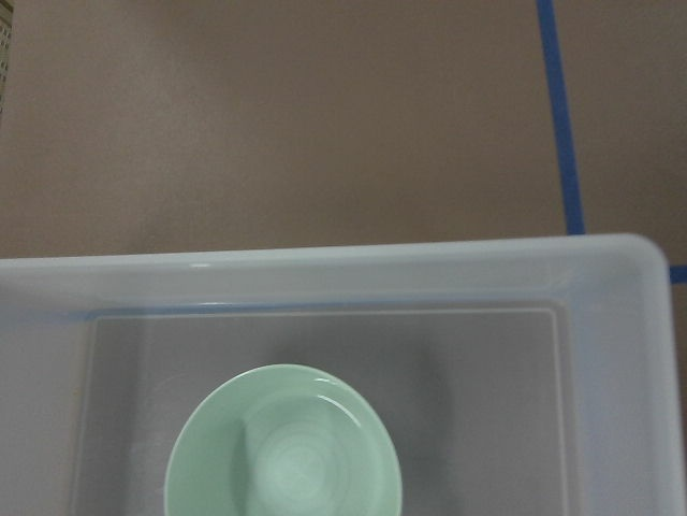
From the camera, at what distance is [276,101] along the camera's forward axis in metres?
0.345

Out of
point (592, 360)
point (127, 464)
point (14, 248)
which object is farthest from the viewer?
point (14, 248)

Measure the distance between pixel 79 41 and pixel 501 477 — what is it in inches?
16.44

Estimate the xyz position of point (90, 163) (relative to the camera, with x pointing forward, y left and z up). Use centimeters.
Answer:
(35.1, 17.8, 6.8)

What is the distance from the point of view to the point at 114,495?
299mm

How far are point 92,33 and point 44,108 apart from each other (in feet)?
0.221

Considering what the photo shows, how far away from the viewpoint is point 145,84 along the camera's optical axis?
0.361m

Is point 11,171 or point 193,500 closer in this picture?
point 193,500

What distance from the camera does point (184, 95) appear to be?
0.355 m

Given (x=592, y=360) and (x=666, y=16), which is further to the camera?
(x=666, y=16)

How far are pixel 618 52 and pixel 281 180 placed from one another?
23.4 centimetres

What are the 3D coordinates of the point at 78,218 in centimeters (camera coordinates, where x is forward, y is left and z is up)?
(34.2, 18.2, 2.9)

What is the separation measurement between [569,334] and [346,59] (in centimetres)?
23.0

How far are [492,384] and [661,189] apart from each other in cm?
15.6

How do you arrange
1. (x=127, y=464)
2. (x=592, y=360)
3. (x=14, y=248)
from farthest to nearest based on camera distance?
(x=14, y=248)
(x=127, y=464)
(x=592, y=360)

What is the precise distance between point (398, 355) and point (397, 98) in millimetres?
169

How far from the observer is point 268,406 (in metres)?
0.299

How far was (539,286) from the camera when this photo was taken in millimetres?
282

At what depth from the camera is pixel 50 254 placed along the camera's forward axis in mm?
338

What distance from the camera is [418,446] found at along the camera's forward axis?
0.284 m

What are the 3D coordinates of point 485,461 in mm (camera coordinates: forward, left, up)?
(279, -79, -112)

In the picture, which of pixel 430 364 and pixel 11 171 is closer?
pixel 430 364

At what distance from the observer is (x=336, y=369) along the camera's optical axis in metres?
0.299
